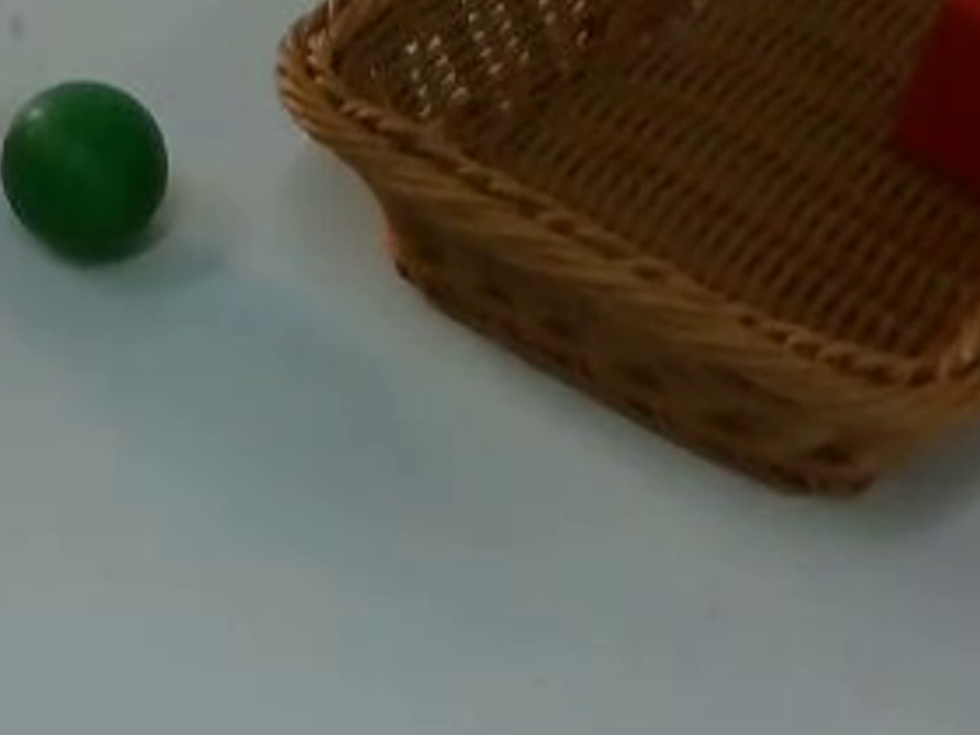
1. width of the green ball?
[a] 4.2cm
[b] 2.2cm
[a] 4.2cm
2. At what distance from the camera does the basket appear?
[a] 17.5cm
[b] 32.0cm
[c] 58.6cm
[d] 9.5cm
[c] 58.6cm
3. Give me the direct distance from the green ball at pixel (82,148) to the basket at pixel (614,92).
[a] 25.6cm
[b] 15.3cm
[b] 15.3cm
